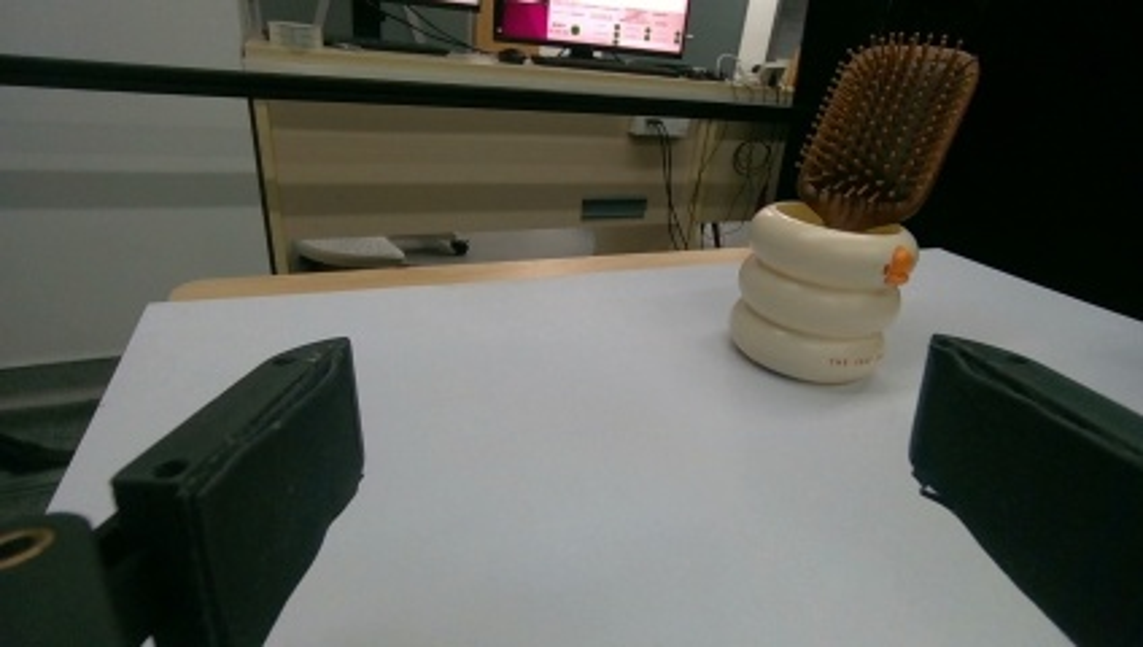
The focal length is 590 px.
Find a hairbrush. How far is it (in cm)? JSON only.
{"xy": [899, 95], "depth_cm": 36.0}
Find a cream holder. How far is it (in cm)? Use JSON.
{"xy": [823, 276], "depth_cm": 34.1}
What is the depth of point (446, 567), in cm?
22.0
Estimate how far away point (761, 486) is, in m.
0.279
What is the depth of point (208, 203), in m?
1.234
